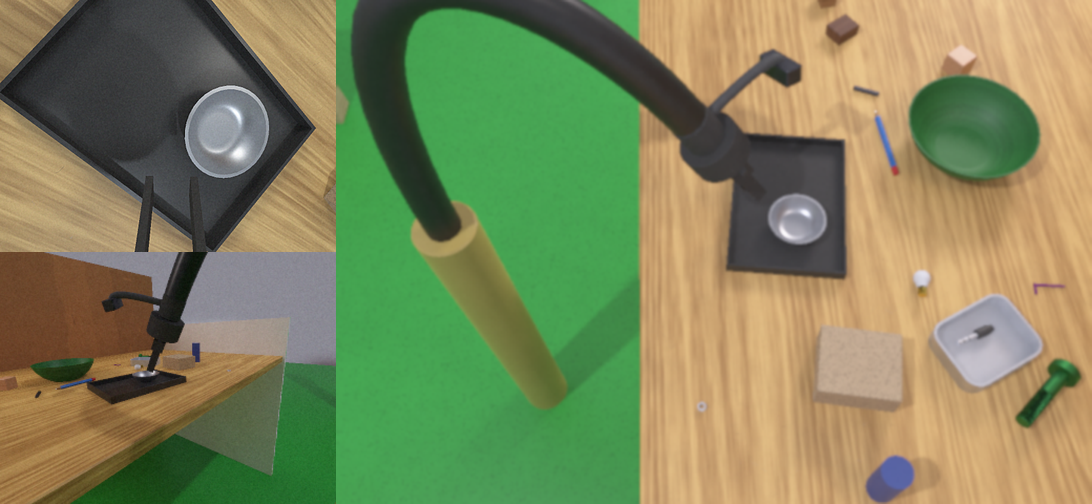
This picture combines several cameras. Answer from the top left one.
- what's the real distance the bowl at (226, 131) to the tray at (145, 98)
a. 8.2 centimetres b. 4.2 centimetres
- a
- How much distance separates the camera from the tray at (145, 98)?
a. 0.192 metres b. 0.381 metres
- a
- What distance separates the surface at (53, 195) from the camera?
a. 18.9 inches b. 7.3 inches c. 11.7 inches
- b
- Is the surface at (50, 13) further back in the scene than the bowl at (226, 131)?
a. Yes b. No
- b
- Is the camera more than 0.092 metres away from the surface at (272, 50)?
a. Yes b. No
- a
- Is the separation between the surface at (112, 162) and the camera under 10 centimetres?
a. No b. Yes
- a
